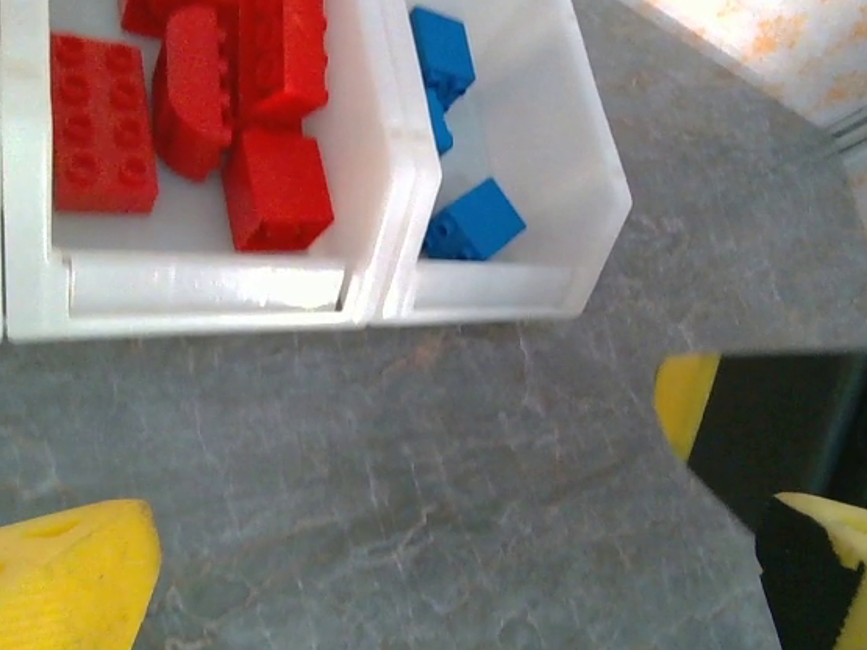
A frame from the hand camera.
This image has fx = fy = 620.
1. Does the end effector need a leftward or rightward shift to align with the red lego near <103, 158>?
left
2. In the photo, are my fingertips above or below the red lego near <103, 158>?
below
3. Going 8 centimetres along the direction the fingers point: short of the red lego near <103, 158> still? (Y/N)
Y
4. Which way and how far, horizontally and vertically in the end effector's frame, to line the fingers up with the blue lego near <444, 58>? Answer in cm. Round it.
1 centimetre left, 5 centimetres up
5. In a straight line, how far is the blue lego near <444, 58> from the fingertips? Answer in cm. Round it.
27 centimetres
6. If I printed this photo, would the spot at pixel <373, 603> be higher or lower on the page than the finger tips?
lower
